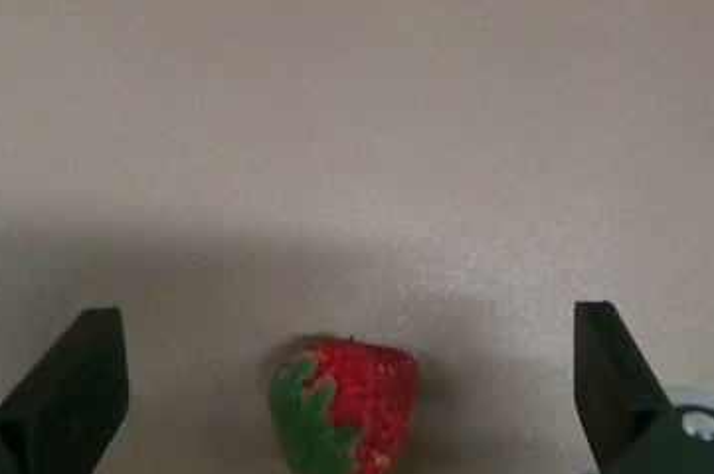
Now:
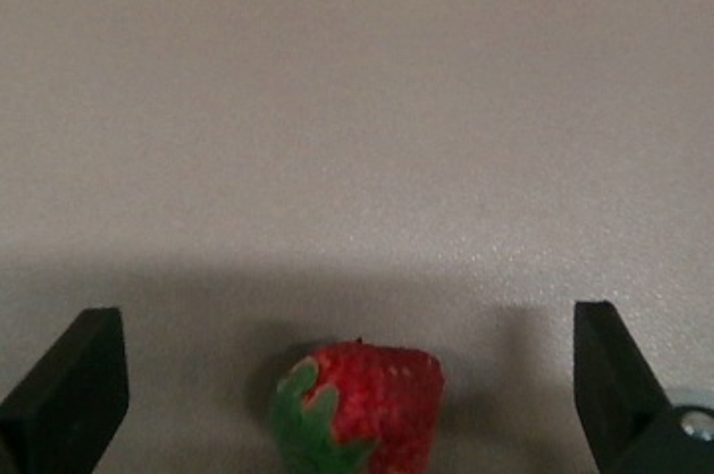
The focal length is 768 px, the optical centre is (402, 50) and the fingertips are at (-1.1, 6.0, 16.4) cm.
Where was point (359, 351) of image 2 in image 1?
[352, 349]
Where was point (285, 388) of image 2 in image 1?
[286, 376]
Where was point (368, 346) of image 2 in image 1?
[360, 344]
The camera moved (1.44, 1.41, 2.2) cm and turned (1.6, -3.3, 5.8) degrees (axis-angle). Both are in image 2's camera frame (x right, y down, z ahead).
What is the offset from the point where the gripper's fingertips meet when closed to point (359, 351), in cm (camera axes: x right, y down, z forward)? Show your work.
In image 1: (352, 349)
Lens distortion: small
With the camera's turn undone = (352, 349) rotated by (-1.6, 3.3, -5.8) degrees = (428, 375)
Disparity in x = 428 - 359 = 69 px
Pixels from centre = 428 - 402 = 26 px
Depth = (focal length * move right - pixels from centre * move ahead) / disparity = (768 * 1.44 - 26 * 2.2) / 69 = (1105.92 - 57.2) / 69 = 1048.72 / 69 = 15.2 cm
Right of the camera = (x - centre x) * depth / focal length = (359 - 402) * 15.2 / 768 = -0.9 cm
Down from the camera = (y - centre y) * depth / focal length = (351 - 50) * 15.2 / 768 = 6.0 cm
Offset = (right, down, depth) - fingertips = (-0.9, 6.0, 15.2) - (-1.1, 6.0, 16.4) = (0.2, 0.0, -1.2) cm
Between the fingers? yes
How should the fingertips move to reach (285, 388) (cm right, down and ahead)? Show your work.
In image 1: (286, 376)
Lens distortion: small
With the camera's turn undone = (286, 376) rotated by (-1.6, 3.3, -5.8) degrees = (364, 408)
Disparity in x = 364 - 285 = 79 px
Pixels from centre = 364 - 402 = -38 px
Depth = (focal length * move right - pixels from centre * move ahead) / disparity = (768 * 1.44 - (-38) * 2.2) / 79 = (1105.92 - (-83.6)) / 79 = 1189.52 / 79 = 15.1 cm
Right of the camera = (x - centre x) * depth / focal length = (285 - 402) * 15.1 / 768 = -2.3 cm
Down from the camera = (y - centre y) * depth / focal length = (388 - 50) * 15.1 / 768 = 6.6 cm
Offset = (right, down, depth) - fingertips = (-2.3, 6.6, 15.1) - (-1.1, 6.0, 16.4) = (-1.2, 0.6, -1.3) cm
Between the fingers? yes
